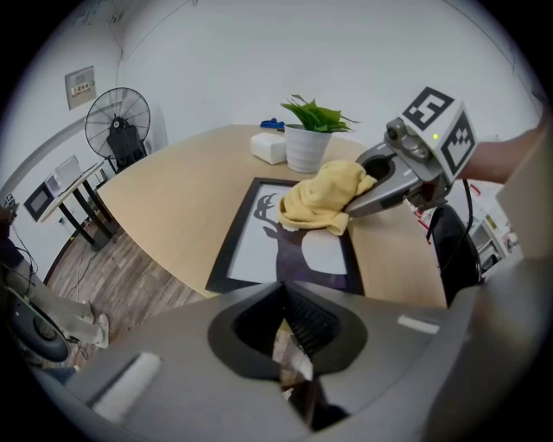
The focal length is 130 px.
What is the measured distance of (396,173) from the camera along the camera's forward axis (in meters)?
0.12

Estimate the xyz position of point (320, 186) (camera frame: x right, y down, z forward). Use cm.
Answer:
(4.8, -3.8, 14.1)

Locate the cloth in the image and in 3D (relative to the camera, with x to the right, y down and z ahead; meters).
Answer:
(323, 197), at (0.051, -0.026, 0.142)

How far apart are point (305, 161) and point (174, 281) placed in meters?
1.08

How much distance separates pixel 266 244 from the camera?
0.466 ft

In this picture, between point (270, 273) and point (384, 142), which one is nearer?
point (270, 273)

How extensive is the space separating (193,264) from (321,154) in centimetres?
30.3

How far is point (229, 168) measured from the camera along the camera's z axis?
11.44 inches

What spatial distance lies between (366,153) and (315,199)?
12.3 cm

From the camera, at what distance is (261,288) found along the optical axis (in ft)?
0.30

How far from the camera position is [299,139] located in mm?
231

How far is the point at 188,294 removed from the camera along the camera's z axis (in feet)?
2.28

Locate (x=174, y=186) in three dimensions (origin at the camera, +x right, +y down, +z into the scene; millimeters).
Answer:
(-224, -75, 234)

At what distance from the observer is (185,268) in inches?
4.78

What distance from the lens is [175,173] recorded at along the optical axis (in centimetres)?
27.8

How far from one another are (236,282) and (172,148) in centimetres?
67.8

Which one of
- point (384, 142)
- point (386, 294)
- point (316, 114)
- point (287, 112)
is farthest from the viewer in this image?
point (287, 112)

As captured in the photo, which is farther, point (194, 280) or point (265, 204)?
point (265, 204)
